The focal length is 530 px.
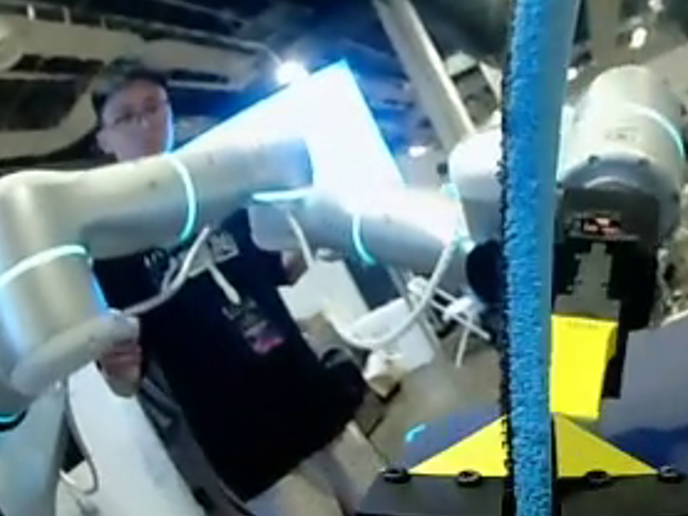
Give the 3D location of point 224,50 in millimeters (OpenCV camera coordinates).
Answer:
(-1738, -2609, 6461)

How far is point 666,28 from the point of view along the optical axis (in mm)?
5557

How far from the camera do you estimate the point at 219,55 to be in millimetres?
6428

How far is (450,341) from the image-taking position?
4770mm

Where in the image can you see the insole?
(542, 115)

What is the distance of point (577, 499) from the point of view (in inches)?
2.77

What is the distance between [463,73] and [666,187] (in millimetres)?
7120

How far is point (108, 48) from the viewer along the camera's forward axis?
17.797ft

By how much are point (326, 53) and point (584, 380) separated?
7.264m

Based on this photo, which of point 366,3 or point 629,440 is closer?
point 629,440

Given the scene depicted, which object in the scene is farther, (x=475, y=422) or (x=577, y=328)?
(x=475, y=422)

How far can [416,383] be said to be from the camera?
14.252 feet

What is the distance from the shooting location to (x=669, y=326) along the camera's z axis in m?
0.720

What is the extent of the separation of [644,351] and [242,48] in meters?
6.783

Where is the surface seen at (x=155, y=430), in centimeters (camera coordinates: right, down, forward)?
(-127.9, 106.0, 308.4)

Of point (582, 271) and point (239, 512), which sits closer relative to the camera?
point (582, 271)

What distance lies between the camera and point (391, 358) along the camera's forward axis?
4.603 m

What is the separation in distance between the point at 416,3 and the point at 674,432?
6.950 m
